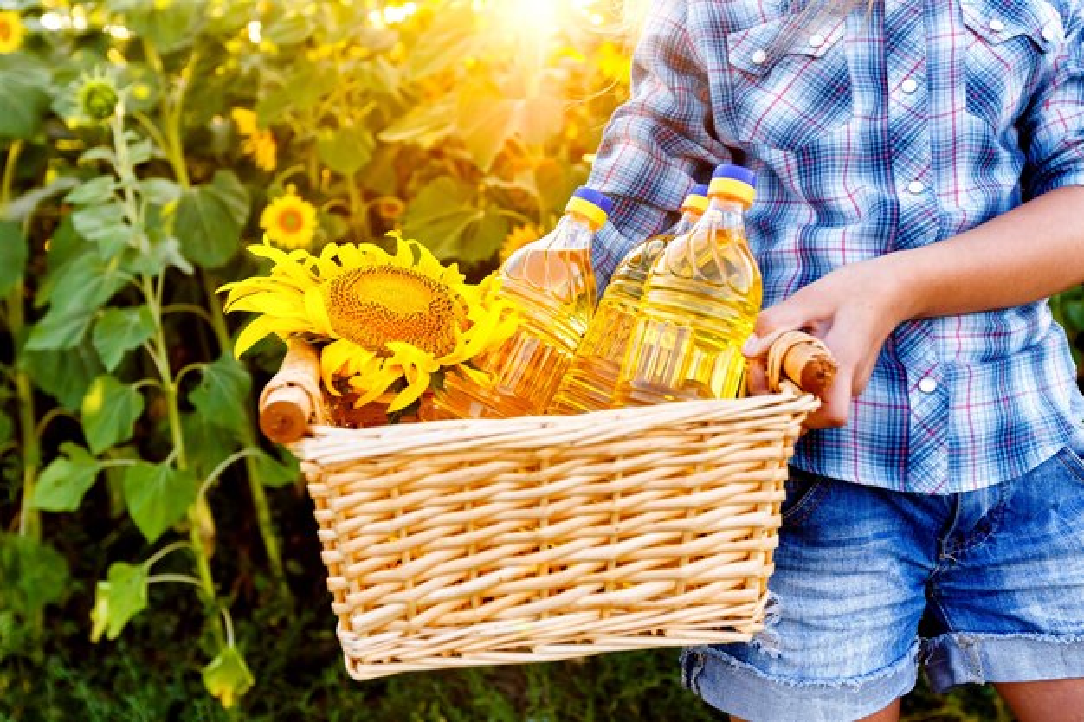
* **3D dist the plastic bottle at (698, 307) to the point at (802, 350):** 0.13 metres
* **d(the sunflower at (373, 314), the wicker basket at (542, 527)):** 0.21 metres
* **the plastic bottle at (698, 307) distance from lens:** 1.42 metres
